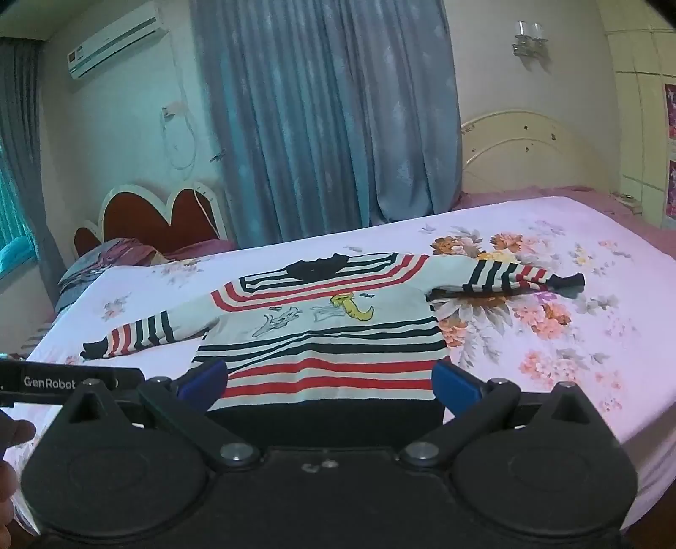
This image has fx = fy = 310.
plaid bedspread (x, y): Not in frame
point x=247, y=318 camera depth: 59.8 cm
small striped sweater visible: Yes
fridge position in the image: No fridge in this image
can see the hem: Yes
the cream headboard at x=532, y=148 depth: 166.3 cm
